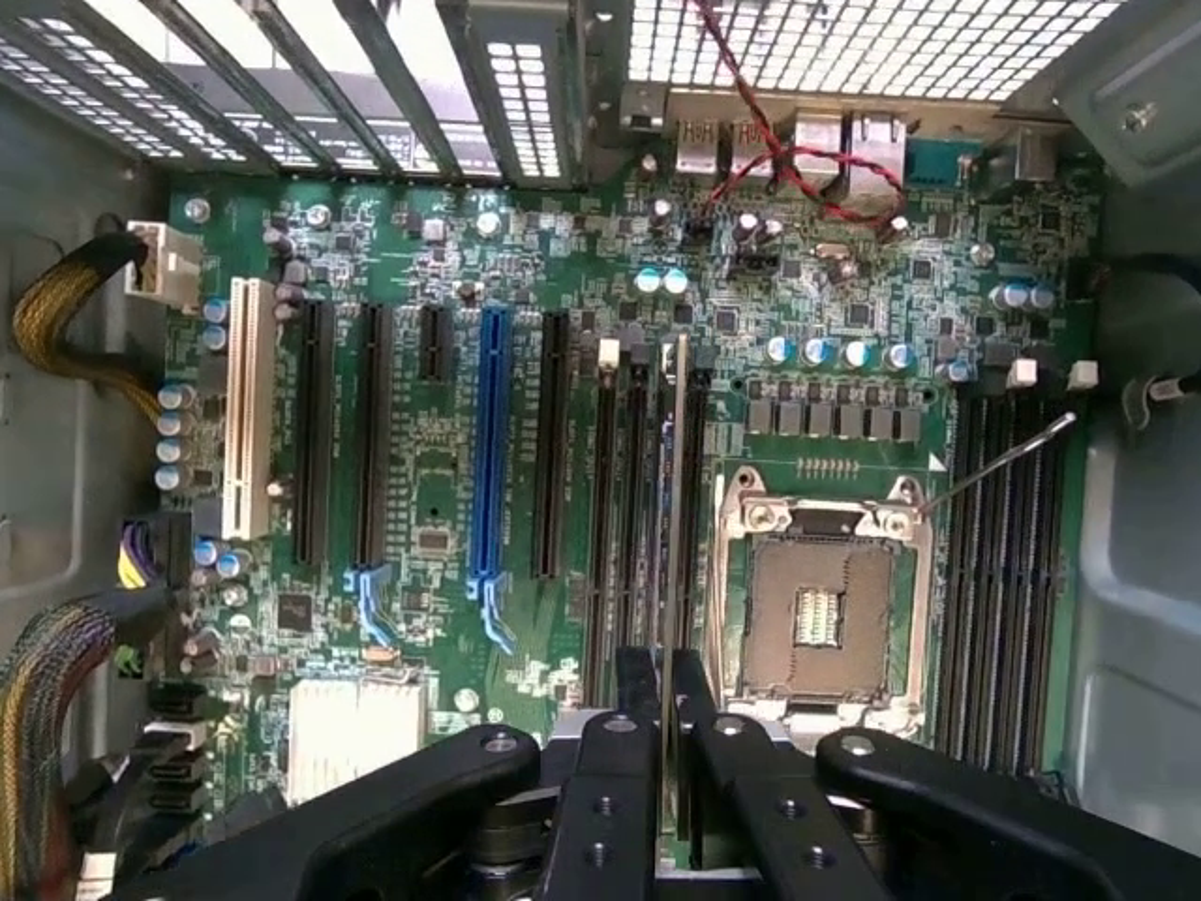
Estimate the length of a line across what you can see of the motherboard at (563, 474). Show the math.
Physical size ≈ 32.1 cm
Edges: (164, 494), (1081, 450)
Size in the image = √((1081 - 164)² + (494 - 450)²) = 918 px
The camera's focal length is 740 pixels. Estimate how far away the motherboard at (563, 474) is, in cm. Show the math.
Depth = focal length · physical size / size in the image = 740 · 32.1 / 918 = 25.9 cm
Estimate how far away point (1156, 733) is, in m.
0.22
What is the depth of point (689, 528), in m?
0.25
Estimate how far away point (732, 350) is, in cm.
25.5
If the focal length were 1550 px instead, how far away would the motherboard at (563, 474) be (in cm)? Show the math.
Depth = focal length · physical size / size in the image = 1550 · 32.1 / 918 = 54.2 cm
